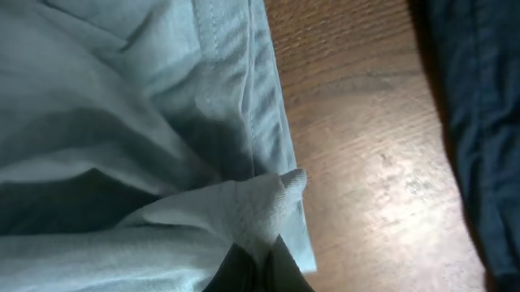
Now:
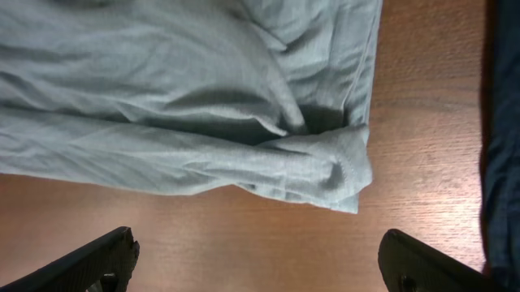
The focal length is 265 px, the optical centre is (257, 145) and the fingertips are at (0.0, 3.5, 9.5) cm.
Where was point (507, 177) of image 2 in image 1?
[483, 157]
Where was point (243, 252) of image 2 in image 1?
out of view
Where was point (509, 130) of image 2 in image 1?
[471, 93]
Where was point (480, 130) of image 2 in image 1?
[433, 104]
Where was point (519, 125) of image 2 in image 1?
[479, 83]
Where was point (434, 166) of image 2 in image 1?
[393, 168]
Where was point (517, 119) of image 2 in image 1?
[477, 76]
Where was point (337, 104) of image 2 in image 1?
[233, 112]
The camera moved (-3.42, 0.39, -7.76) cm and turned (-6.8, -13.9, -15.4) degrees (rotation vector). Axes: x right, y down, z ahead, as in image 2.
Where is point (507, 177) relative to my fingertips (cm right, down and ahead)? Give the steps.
Same point in image 1: (483, 157)
Lens distortion: small
Corrected for the turn = (483, 157) rotated by (6.8, 13.9, 15.4) degrees = (609, 211)
Parallax in x = 609 - 507 = 102 px
Pixels from centre = 609 - 257 = 352 px
Depth = (focal length * move right - pixels from centre * move ahead) / parallax = (265 * (-3.42) - 352 * (-7.76)) / 102 = (-906.3 - (-2731.52)) / 102 = 1825.22 / 102 = 17.9 cm
Right of the camera: about 17.1 cm
Down from the camera: about 2.2 cm
Offset = (right, down, depth) - fingertips = (17.1, 2.2, 17.9) - (0.0, 3.5, 9.5) = (17.1, -1.3, 8.4) cm
Between the fingers? no
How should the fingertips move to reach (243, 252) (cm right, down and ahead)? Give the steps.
Same point in image 1: out of view, so can't triangulate
Estimated depth: about 27.4 cm
Right of the camera = (x - centre x) * depth / focal length = (243 - 257) * 27.4 / 265 = -1.4 cm
Down from the camera = (y - centre y) * depth / focal length = (252 - 145) * 27.4 / 265 = 11.1 cm
Offset = (right, down, depth) - fingertips = (-1.4, 11.1, 27.4) - (0.0, 3.5, 9.5) = (-1.4, 7.6, 17.9) cm
Between the fingers? no
